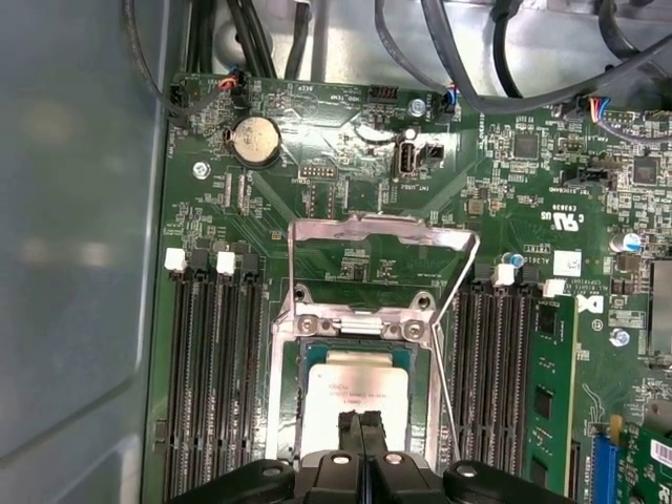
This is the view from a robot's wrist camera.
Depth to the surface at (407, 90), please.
Approximately 19.0 cm.
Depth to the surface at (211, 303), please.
Approximately 18.0 cm.
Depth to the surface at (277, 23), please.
Approximately 20.5 cm.
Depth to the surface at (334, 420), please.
Approximately 17.6 cm.
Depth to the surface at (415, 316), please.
Approximately 18.1 cm.
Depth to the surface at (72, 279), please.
Approximately 12.4 cm.
